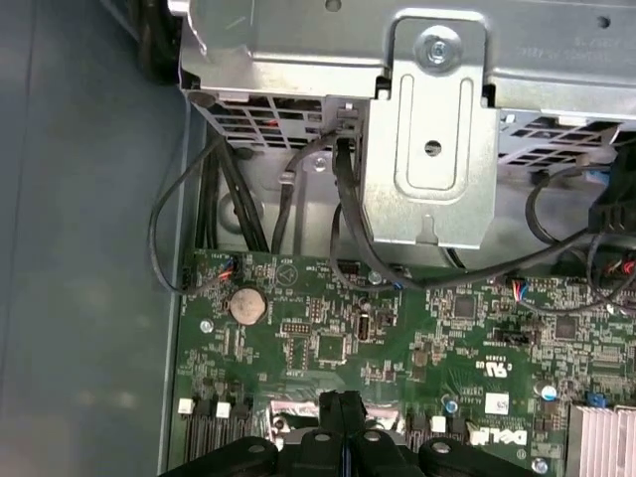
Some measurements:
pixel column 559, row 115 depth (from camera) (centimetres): 14.8
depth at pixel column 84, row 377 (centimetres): 14.2
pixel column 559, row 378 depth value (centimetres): 22.1
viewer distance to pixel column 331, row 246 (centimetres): 23.0
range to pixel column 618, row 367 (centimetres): 22.0
